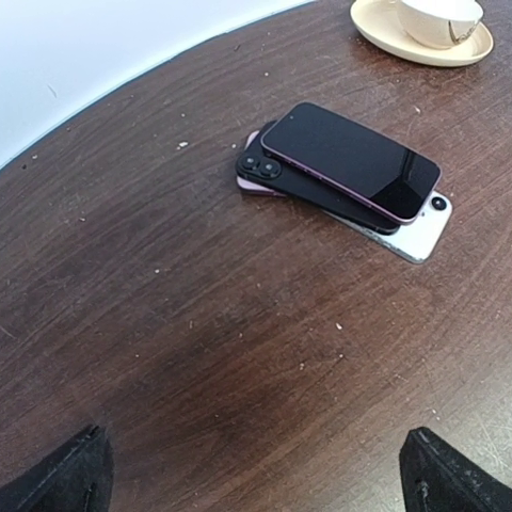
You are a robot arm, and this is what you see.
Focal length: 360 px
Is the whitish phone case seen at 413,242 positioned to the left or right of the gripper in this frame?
Right
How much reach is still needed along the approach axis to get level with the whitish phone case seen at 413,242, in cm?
18.6cm
